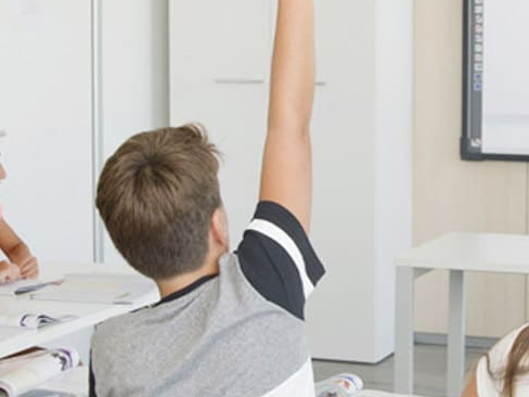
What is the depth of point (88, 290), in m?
3.801
